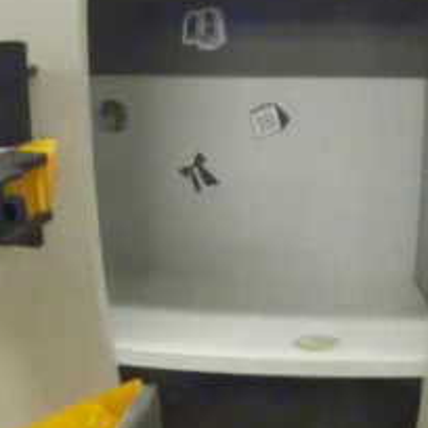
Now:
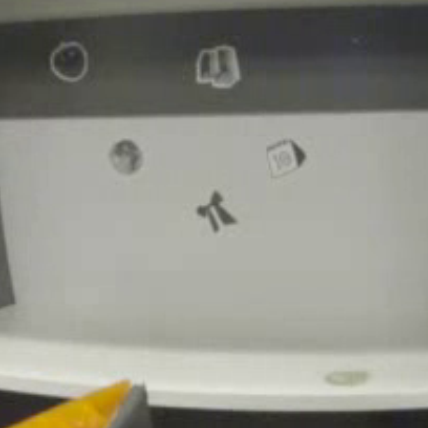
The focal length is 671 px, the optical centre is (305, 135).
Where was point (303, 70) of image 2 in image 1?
[288, 34]
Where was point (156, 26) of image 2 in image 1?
out of view
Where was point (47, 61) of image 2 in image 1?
hidden
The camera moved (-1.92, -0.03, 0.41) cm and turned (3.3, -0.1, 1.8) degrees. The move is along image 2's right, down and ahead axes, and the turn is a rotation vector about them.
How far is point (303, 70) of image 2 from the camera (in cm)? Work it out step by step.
Same point in image 1: (288, 34)
Lens distortion: too large to triangulate
Depth ≈ 74.9 cm
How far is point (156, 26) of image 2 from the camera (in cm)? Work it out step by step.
Same point in image 1: out of view, so can't triangulate
Depth ≈ 75.2 cm
